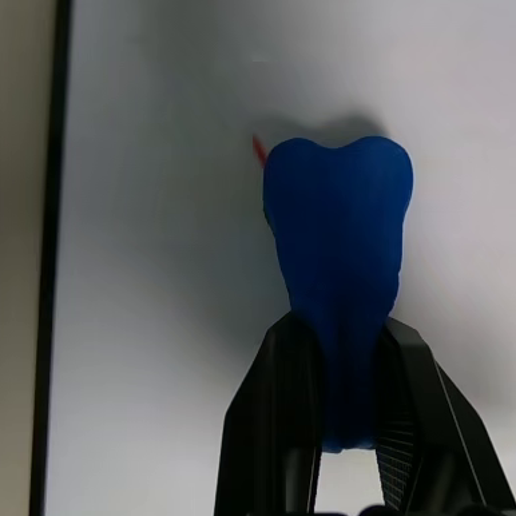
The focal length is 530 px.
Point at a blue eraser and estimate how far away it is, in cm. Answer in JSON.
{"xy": [336, 202], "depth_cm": 12.2}
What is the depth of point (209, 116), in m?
0.134
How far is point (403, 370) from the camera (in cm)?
10.5
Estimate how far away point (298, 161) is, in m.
0.124
